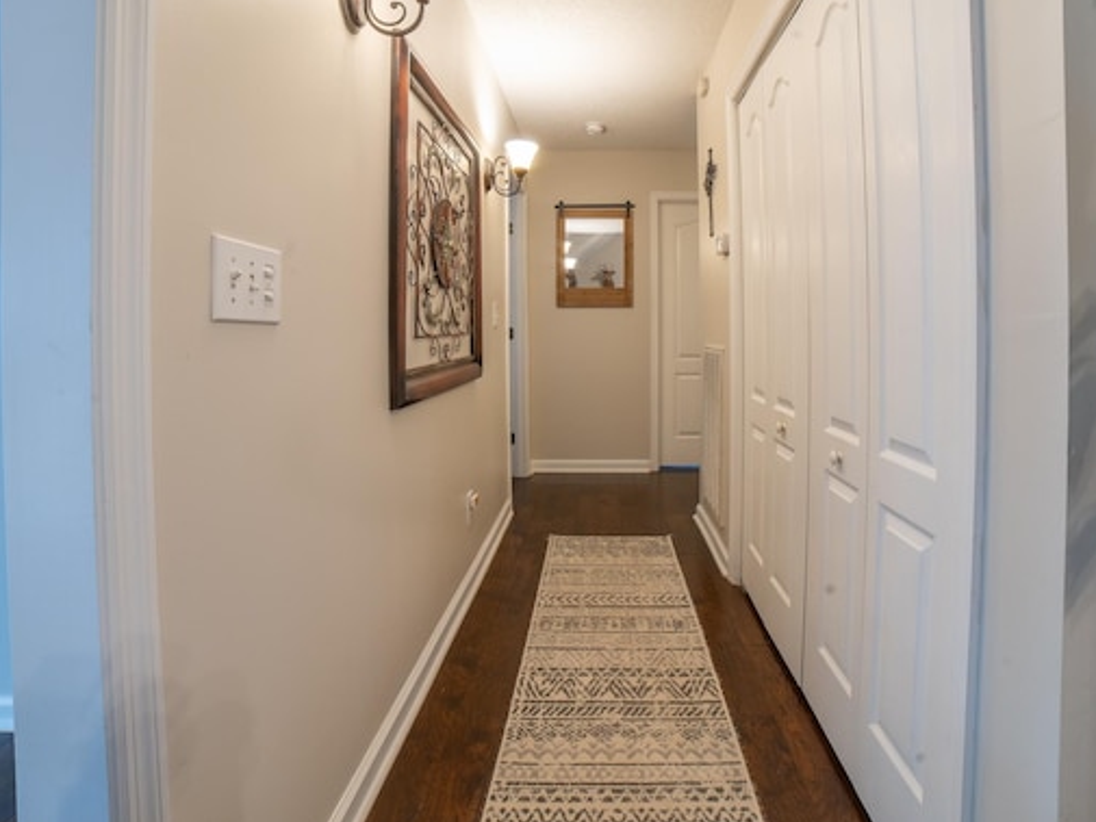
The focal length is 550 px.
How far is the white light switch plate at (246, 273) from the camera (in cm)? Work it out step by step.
Edge pixels: (245, 240), (245, 322)
True size ≈ 12.9 cm
Size in pixels = 322 − 240 = 82 px
Depth = focal length × true size ÷ size in pixels = 550 × 12.9 ÷ 82 = 86.5 cm
